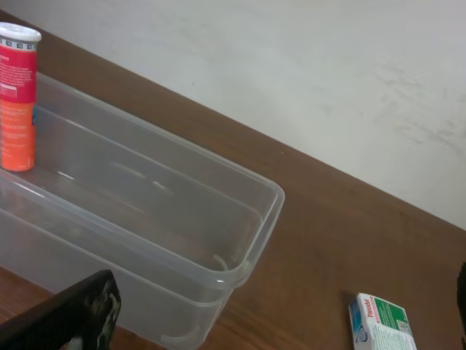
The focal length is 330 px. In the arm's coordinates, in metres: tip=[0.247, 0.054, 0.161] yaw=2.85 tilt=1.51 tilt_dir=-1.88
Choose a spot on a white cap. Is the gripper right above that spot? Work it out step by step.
White cap: pixel (15, 32)
Spot straight below the gripper: below the image
Offset right in the image ≈ -0.222 m
Offset up in the image ≈ 0.222 m
Image right, in the arm's axes = (cos(yaw), sin(yaw)) = (cos(2.85), sin(2.85)) = (-0.958, 0.287)
Image up, in the arm's axes = (-sin(yaw), cos(yaw)) = (-0.287, -0.958)
Move = offset right × image right + offset up × image up = -0.222 × (-0.958, 0.287) + 0.222 × (-0.287, -0.958) = (0.149, -0.276) m
New position = tip + move = (0.247, 0.054) + (0.149, -0.276) = (0.396, -0.222) m
Length of the move = √(0.149² + (-0.276)²) = 0.314 m
Lined up (within 0.02 m)? 0.314 ≥ 0.02, so no
